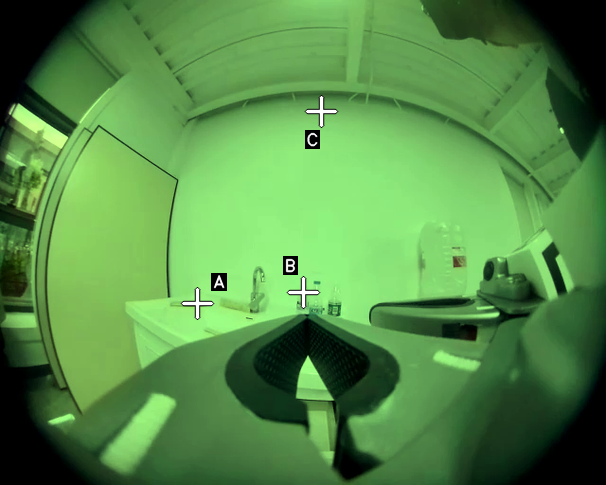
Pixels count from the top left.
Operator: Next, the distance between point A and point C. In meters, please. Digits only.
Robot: 1.798
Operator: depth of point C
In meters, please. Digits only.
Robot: 1.026
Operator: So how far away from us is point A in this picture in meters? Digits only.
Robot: 0.719
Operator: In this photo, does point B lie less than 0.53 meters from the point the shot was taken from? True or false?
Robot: false
